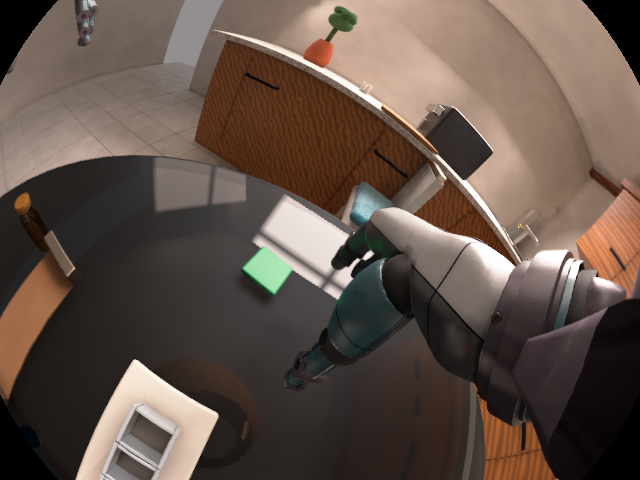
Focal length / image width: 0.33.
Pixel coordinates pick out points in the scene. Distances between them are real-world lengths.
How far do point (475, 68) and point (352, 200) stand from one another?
1829mm

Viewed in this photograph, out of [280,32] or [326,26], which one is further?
[280,32]

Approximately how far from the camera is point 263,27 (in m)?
1.36

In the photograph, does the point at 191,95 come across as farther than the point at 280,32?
Yes

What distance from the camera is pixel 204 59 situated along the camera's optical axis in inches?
65.55

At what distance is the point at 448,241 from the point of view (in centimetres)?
7.8

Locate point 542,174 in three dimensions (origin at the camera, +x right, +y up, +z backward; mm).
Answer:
(2502, 737, -1385)

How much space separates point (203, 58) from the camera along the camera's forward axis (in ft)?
5.43

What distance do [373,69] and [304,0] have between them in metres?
1.04

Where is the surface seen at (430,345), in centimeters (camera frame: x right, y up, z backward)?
(4.4, -4.2, -7.1)

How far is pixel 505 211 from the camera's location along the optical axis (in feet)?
6.02

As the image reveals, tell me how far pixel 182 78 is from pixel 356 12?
8.604ft

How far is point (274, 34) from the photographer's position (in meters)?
1.41

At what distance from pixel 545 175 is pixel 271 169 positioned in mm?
2917

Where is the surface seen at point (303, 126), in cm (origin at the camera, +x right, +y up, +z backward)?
(-10.4, 71.2, -121.4)

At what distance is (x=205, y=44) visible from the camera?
1528 mm

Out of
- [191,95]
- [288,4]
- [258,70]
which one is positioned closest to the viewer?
[258,70]

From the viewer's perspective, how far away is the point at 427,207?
1.31 meters

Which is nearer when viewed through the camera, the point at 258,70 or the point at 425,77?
the point at 258,70

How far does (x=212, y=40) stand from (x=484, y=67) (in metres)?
2.89

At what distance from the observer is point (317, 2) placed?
1.11 metres

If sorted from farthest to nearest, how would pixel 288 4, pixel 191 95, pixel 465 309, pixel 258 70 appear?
pixel 191 95, pixel 288 4, pixel 258 70, pixel 465 309

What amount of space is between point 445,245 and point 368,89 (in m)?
1.62
